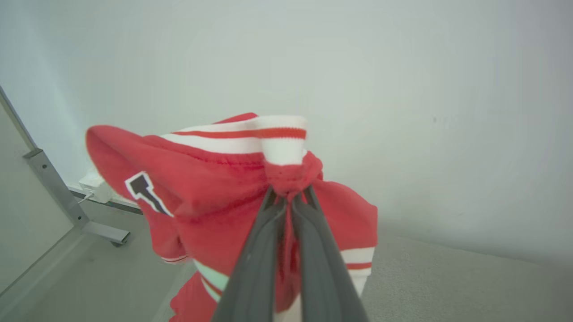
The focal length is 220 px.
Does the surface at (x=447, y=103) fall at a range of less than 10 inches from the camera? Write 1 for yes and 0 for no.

0

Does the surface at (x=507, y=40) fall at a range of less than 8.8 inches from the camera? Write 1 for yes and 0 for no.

0

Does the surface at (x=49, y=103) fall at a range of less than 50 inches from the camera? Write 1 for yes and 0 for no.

1

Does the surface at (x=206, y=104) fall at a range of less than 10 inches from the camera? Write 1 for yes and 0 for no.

0

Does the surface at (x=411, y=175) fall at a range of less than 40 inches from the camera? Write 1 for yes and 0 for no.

1

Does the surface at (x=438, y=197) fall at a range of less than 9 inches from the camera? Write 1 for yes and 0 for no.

0

